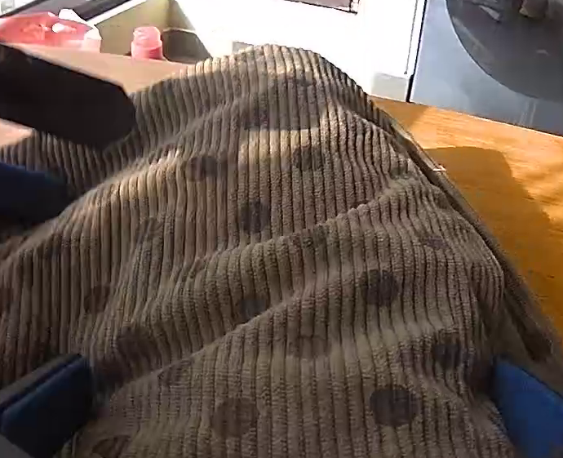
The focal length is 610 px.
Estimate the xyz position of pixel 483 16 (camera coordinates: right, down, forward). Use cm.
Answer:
(48.2, -50.6, 134.0)

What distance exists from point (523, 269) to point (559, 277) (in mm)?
17

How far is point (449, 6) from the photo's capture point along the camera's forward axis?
4.469 ft

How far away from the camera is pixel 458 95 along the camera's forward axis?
147.8 cm

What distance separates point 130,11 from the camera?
5.076 feet

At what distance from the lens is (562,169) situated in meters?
0.326

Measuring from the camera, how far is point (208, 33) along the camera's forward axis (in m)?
1.733

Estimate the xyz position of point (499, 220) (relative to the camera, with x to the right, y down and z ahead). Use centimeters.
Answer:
(10.5, -0.4, 28.1)

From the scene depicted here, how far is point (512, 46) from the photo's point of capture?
1350 millimetres

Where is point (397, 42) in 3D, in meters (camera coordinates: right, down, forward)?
(0.303, -0.487, 1.523)

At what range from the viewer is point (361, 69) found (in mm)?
1609

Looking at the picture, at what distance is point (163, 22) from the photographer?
1724mm

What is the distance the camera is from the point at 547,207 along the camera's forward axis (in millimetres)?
293
